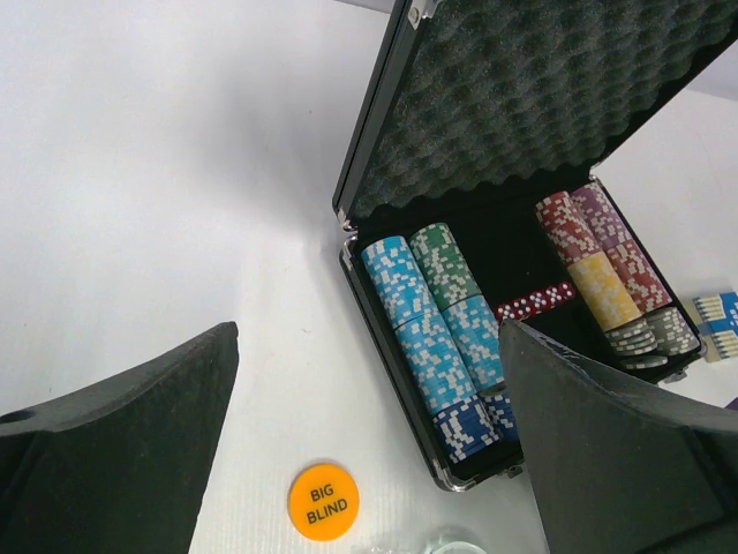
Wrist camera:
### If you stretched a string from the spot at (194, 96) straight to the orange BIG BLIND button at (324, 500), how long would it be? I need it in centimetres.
36.8 centimetres

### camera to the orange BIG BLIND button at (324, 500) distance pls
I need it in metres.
0.310 metres

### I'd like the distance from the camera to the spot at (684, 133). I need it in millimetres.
612 millimetres

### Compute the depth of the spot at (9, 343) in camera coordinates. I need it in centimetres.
29.8 centimetres

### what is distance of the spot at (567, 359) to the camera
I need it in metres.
0.106 metres

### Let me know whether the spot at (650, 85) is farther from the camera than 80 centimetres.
No

